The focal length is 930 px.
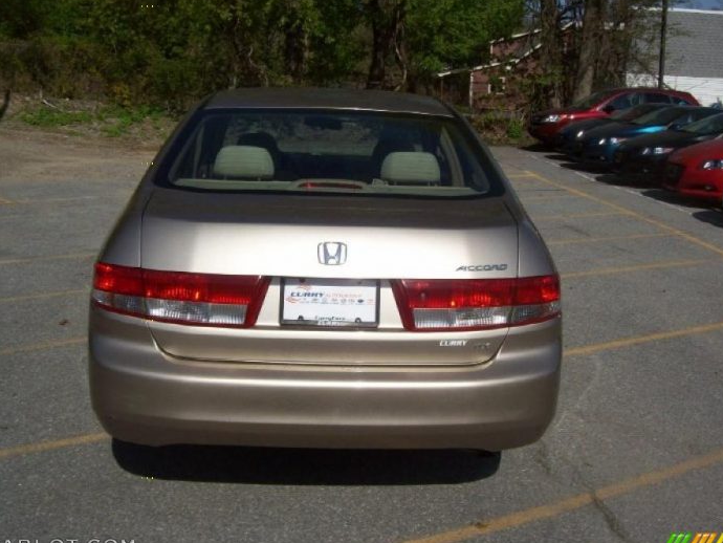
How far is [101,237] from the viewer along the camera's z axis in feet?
32.7

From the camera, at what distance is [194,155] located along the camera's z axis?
14.9 ft

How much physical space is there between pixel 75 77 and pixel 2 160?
9.09 meters

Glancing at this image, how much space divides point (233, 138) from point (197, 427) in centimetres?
247

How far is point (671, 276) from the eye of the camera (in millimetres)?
8839

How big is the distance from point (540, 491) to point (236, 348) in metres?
1.57

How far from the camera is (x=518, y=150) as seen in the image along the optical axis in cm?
2360

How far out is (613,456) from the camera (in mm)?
4483

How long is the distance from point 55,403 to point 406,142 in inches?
90.3

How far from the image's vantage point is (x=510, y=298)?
350 centimetres

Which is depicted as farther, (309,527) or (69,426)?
(69,426)

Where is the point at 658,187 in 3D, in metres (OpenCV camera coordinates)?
(5.22, -1.48, 16.40)

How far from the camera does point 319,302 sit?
3.36m

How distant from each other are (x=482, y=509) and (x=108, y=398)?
159 cm

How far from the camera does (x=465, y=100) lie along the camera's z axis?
137ft

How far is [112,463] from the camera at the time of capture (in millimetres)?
4179

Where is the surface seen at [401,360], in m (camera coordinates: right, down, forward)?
(0.15, 0.32, 3.41)

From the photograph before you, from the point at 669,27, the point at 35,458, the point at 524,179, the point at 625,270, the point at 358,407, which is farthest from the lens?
the point at 669,27

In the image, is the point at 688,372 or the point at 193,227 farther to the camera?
the point at 688,372

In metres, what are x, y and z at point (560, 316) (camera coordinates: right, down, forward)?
(0.79, 0.18, 3.72)

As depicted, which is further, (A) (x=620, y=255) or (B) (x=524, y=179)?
(B) (x=524, y=179)

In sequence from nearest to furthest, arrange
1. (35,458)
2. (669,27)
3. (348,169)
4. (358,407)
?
(358,407), (35,458), (348,169), (669,27)

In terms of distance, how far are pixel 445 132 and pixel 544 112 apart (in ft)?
64.3
